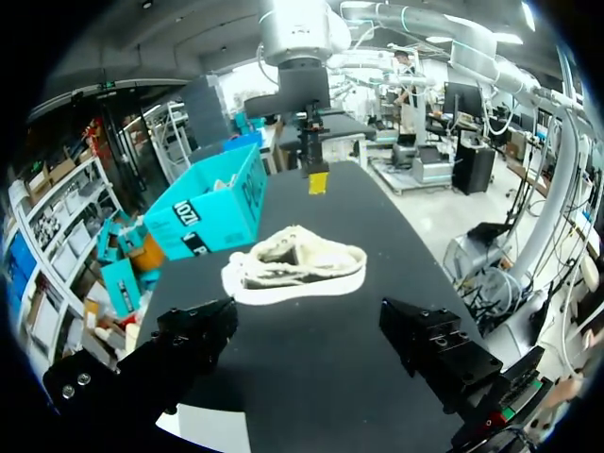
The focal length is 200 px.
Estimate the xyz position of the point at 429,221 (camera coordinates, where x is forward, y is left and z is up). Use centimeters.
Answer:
(146.4, -103.6, 9.0)

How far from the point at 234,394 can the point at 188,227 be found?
37.5 centimetres

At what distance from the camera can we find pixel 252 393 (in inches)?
8.45

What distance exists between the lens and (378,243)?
1.339 feet

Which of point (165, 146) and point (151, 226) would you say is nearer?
point (151, 226)

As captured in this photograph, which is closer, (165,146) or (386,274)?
(386,274)

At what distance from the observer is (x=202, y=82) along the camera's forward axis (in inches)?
46.89

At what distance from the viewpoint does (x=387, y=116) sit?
10.728 ft

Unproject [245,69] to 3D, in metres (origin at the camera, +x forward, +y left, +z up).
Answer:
(3.469, 1.492, 3.939)

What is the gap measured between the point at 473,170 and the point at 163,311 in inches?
96.46

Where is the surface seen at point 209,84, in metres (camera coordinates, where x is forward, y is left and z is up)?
(1.215, 0.850, 1.274)

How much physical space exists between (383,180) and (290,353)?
7.047ft

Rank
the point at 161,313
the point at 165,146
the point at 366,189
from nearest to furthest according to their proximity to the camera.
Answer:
the point at 161,313
the point at 366,189
the point at 165,146

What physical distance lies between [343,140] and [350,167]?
2.297ft

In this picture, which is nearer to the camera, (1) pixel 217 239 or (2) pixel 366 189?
(1) pixel 217 239

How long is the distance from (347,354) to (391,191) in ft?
6.349

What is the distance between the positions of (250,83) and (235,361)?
207.77 inches

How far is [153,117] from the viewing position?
2.566 m

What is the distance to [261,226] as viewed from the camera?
0.533 metres

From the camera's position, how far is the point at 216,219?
16.51 inches

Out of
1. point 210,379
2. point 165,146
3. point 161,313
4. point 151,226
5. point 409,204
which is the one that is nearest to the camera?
point 210,379

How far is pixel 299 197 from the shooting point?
614 millimetres

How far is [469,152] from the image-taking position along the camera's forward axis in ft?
4.577
